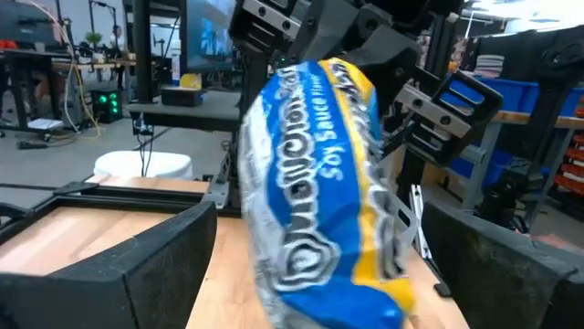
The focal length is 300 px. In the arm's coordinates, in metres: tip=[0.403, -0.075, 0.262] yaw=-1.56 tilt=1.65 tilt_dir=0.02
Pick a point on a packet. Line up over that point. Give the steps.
Packet: at (331, 240)
Where the gripper would land: (321, 219)
Error right in the image ≈ -0.002 m
Error up in the image ≈ -0.037 m
Image right, in the arm's axes = (cos(yaw), sin(yaw)) = (cos(-1.56), sin(-1.56)) = (0.011, -1.000)
Image up, in the arm's axes = (-sin(yaw), cos(yaw)) = (1.000, 0.011)
Move = error right * image right + error up * image up = -0.002 * (0.011, -1.000) + (-0.037) * (1.000, 0.011) = (-0.037, 0.002) m
New position = tip + move = (0.403, -0.075) + (-0.037, 0.002) = (0.366, -0.073) m
Distance to move = sqrt((-0.037)^2 + 0.002^2) = 0.037 m
Lined up before the move (within 0.02 m)? 0.037 >= 0.02, so no
